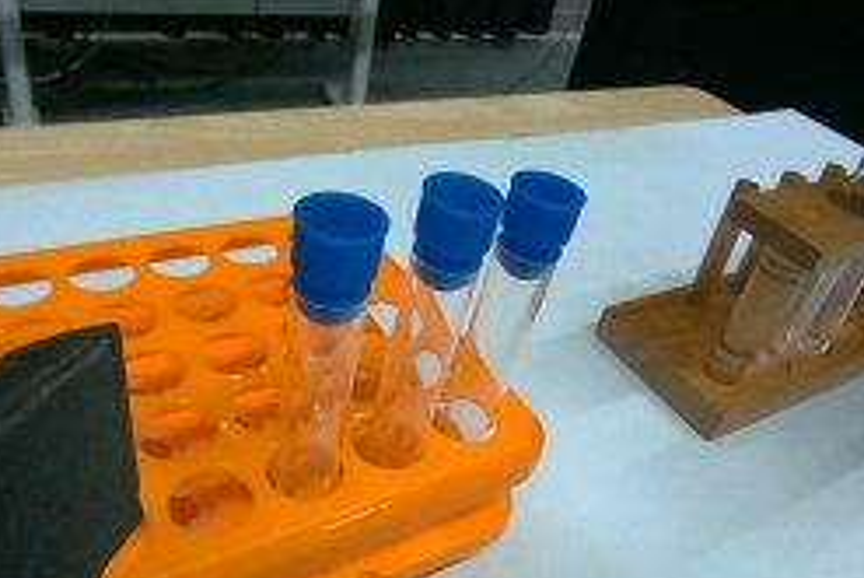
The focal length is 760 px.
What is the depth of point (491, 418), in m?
0.194
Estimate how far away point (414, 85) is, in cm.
217.2
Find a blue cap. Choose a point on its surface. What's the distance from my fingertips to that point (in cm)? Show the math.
Where the fingertips would meet: pixel (498, 377), depth ≈ 11.4 cm
Blue cap: pixel (337, 218), depth ≈ 13.2 cm
Ahead = object depth - fingertip depth = 13.2 - 11.4 = 1.8 cm
Right of the fingertips ≈ -2.6 cm
Down from the fingertips ≈ -2.6 cm
Straight-line distance = √(ahead² + right² + down²) = √(1.8² + (-2.6)² + (-2.6)²) = 4.1 cm
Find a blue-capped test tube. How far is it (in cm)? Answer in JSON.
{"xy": [463, 201], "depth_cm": 14.6}
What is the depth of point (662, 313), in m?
0.318
